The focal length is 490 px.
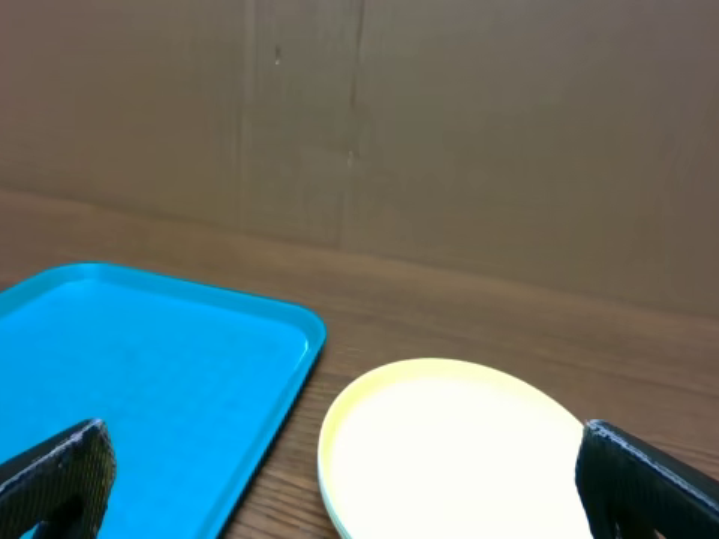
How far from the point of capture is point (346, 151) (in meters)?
0.606

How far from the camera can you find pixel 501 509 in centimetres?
30.0

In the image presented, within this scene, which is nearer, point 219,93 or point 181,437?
point 181,437

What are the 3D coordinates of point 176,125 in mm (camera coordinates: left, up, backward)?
(247, 195, -643)

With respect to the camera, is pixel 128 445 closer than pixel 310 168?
Yes

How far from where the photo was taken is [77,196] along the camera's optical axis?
72.6 cm

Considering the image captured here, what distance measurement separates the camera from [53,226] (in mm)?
632

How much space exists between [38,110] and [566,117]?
2.338ft

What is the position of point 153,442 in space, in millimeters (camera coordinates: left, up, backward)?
(138, -116, -320)

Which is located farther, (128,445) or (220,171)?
(220,171)

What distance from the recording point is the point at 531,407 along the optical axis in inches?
14.29

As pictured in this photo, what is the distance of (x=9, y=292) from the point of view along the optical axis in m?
0.438

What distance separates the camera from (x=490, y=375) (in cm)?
38.4

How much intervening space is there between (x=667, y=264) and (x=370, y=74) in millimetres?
411

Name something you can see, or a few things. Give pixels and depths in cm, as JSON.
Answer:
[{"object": "plate", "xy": [459, 448], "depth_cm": 34.0}, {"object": "cardboard wall", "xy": [469, 150], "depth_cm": 57.4}]

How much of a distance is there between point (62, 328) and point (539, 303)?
500 millimetres

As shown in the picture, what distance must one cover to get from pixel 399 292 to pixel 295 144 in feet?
0.761

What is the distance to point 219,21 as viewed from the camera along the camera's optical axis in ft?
1.900
